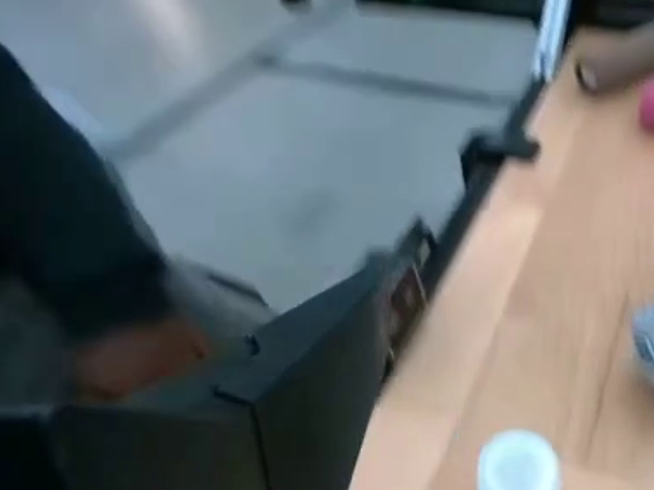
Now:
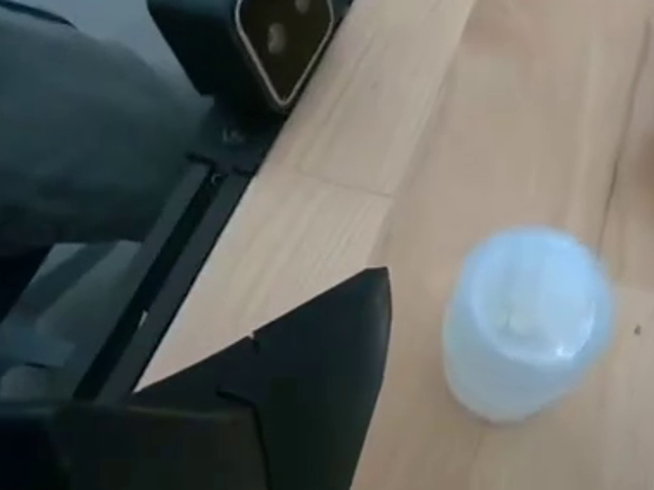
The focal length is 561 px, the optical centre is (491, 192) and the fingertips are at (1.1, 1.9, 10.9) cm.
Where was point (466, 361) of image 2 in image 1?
out of view
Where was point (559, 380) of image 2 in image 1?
out of view
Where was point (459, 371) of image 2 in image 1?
out of view
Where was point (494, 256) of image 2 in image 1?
[496, 448]
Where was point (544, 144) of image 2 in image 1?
[555, 377]
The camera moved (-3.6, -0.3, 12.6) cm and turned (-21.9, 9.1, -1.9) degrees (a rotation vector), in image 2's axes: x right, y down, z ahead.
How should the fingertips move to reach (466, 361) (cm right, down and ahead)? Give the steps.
Same point in image 1: out of view, so can't triangulate
Depth ≈ 11.7 cm
Right of the camera = (x − centre x) × depth / focal length = (466 − 491) × 11.7 / 561 = -0.5 cm
Down from the camera = (y − centre y) × depth / focal length = (361 − 192) × 11.7 / 561 = 3.5 cm
Offset = (right, down, depth) − fingertips = (-0.5, 3.5, 11.7) − (1.1, 1.9, 10.9) = (-1.6, 1.6, 0.8) cm
Between the fingers? no
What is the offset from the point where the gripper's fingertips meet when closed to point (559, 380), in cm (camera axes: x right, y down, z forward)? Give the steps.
Same point in image 1: out of view, so can't triangulate
Depth ≈ 11.1 cm
Right of the camera = (x − centre x) × depth / focal length = (559 − 491) × 11.1 / 561 = 1.3 cm
Down from the camera = (y − centre y) × depth / focal length = (380 − 192) × 11.1 / 561 = 3.7 cm
Offset = (right, down, depth) − fingertips = (1.3, 3.7, 11.1) − (1.1, 1.9, 10.9) = (0.2, 1.8, 0.2) cm
Between the fingers? no
